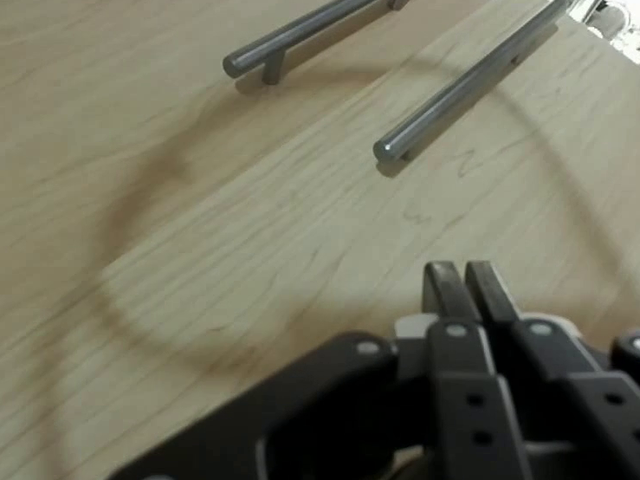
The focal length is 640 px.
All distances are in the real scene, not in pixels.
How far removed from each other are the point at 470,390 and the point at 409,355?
28mm

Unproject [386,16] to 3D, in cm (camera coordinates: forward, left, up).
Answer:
(44.0, -4.6, 15.5)

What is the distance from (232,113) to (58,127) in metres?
0.09

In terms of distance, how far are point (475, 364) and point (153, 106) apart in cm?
28.0

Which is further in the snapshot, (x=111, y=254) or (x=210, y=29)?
(x=210, y=29)

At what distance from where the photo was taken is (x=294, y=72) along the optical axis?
1.274 ft

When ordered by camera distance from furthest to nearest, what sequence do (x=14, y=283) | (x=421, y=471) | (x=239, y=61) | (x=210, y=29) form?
(x=210, y=29) > (x=239, y=61) > (x=14, y=283) > (x=421, y=471)

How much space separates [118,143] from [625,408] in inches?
11.40

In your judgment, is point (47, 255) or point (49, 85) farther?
point (49, 85)

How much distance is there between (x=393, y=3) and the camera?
0.44 m

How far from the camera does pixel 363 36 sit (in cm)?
42.2

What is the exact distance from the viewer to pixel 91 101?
13.41 inches

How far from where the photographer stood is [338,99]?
0.38 meters

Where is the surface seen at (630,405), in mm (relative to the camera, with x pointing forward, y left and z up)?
(94, -47, -25)

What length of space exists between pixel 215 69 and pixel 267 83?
0.101 ft

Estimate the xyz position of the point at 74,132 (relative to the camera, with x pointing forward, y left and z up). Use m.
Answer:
(0.328, 0.123, 0.054)

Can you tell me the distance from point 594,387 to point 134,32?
1.132 feet

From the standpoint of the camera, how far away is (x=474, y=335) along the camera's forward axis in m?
0.12

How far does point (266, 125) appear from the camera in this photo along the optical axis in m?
0.36

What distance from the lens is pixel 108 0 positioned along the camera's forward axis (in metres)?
0.38

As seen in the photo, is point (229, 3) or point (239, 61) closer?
point (239, 61)

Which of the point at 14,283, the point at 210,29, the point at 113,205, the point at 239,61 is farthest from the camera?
the point at 210,29

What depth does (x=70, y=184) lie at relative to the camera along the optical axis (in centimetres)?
31.1
